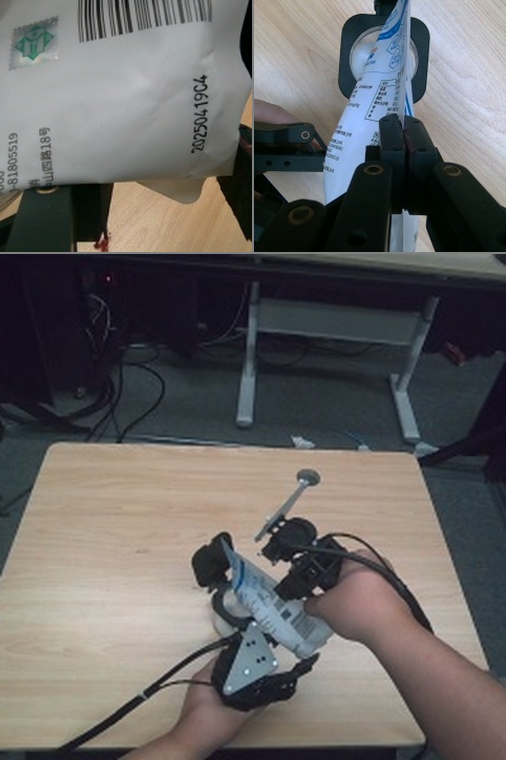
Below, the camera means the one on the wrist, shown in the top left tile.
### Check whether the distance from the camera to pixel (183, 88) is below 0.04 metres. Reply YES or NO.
NO.

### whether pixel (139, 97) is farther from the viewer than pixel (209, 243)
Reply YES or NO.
NO.

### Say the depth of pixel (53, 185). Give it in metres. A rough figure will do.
0.06 metres.

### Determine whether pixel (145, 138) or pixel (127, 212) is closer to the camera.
Pixel (145, 138).

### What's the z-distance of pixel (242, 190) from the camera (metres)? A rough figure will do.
0.08 metres.

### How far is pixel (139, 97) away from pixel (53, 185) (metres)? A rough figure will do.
0.03 metres.

